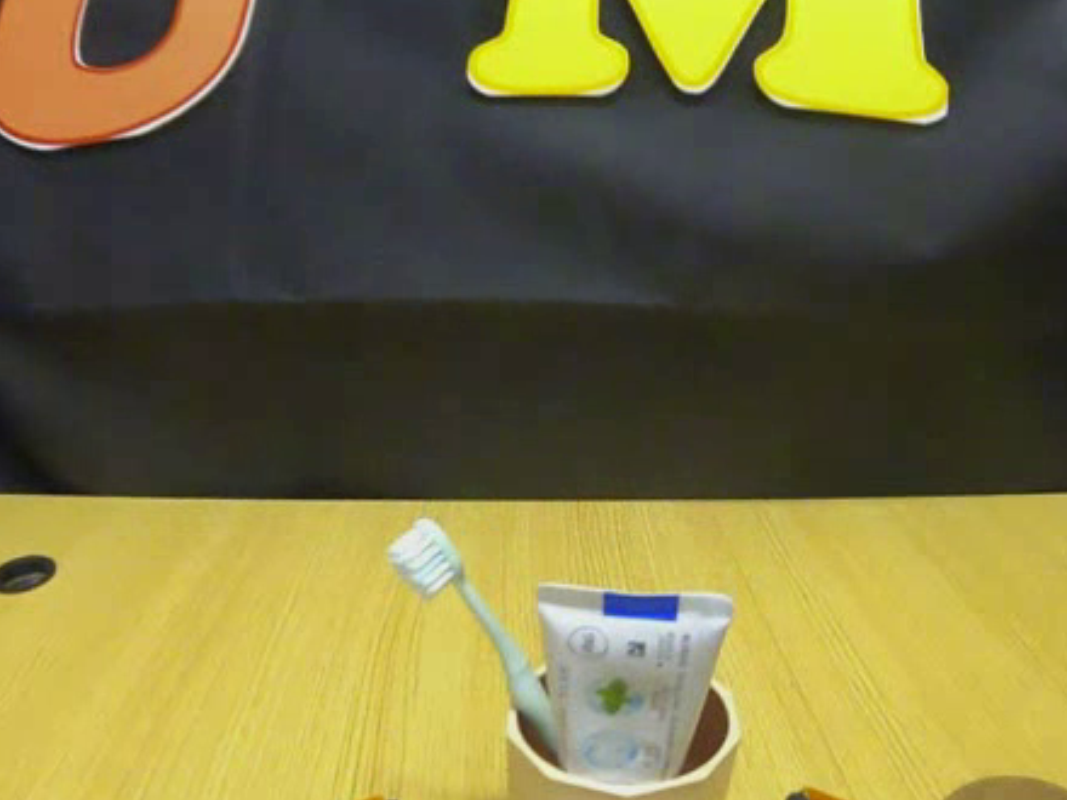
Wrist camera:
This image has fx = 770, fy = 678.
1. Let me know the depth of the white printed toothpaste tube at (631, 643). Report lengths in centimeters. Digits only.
16.9
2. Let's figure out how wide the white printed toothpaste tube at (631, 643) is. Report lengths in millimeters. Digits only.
38
